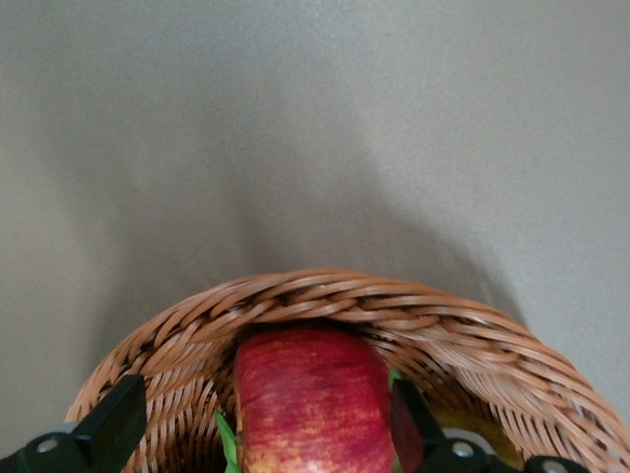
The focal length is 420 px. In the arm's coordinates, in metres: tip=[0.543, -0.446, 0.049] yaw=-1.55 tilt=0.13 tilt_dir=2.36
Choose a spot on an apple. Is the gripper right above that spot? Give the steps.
Apple: at (312, 411)
Where the gripper would land: (269, 402)
Offset right in the picture: about 0.018 m
Offset up in the picture: about 0.013 m, after correcting for the viewing angle (in raw pixels, the point is below the landing spot)
Picture right, in the arm's axes = (cos(yaw), sin(yaw)) = (cos(-1.55), sin(-1.55)) = (0.021, -1.000)
Picture up, in the arm's axes = (-sin(yaw), cos(yaw)) = (1.000, 0.021)
Move = offset right * picture right + offset up * picture up = 0.018 * (0.021, -1.000) + 0.013 * (1.000, 0.021) = (0.013, -0.018) m
Goal = tip + move = (0.543, -0.446) + (0.013, -0.018) = (0.556, -0.464) m
Distance to move = sqrt(0.013^2 + (-0.018)^2) = 0.022 m
Lined up (within 0.02 m)? 0.022 >= 0.02, so no
